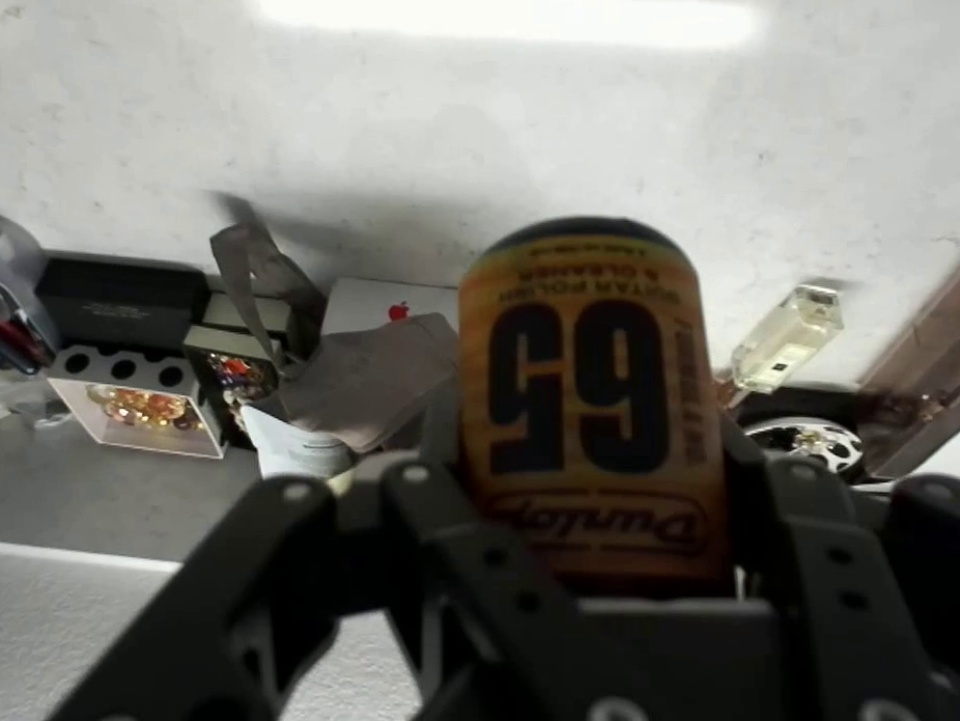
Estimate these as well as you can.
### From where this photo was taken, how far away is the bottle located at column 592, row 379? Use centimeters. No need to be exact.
13 cm

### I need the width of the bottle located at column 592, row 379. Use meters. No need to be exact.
0.05 m

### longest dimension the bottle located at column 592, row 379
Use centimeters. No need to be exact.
7 cm

